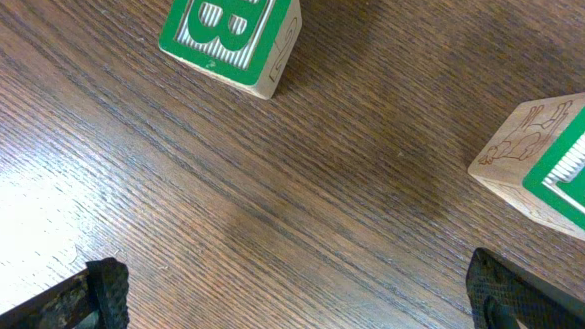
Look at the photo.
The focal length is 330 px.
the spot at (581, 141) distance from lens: 3.2 inches.
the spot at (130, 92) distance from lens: 4.8 inches.
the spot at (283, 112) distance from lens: 4.6 inches.
